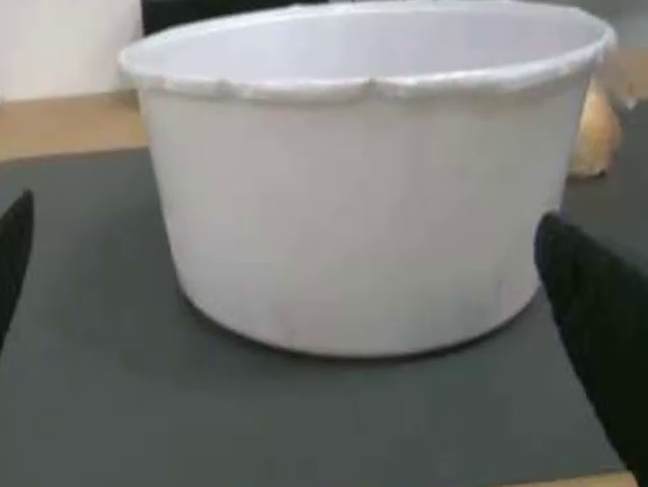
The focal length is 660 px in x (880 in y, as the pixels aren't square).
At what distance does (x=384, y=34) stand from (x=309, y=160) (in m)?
0.202

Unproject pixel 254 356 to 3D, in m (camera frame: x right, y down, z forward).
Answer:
(-0.031, 0.037, 0.289)

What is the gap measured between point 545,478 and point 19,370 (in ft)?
0.705

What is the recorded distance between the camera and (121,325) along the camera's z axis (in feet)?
1.021

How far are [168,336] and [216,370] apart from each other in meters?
0.036

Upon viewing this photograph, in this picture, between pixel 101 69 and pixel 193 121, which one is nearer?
pixel 193 121

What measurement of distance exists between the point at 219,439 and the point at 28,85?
627 mm

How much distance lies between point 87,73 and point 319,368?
0.590 m

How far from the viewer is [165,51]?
1.165 ft

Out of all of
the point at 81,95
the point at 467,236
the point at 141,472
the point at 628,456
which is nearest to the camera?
the point at 628,456

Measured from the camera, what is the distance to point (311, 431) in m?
0.249

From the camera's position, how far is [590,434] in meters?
0.251

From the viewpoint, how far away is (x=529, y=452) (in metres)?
0.243

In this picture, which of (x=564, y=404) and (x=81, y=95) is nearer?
(x=564, y=404)

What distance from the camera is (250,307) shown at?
0.275 metres

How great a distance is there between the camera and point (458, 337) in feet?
0.947

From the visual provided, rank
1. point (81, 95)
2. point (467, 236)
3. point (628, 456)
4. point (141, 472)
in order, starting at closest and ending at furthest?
point (628, 456) < point (141, 472) < point (467, 236) < point (81, 95)

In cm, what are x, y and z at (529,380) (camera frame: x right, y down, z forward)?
(8.1, 4.1, 27.7)

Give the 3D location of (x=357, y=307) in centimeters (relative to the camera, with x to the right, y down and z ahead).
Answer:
(1.3, 1.9, 26.7)

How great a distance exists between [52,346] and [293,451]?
0.424 feet

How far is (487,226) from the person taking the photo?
270 mm

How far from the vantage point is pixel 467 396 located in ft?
0.880

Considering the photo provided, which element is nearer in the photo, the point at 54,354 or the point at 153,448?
the point at 153,448
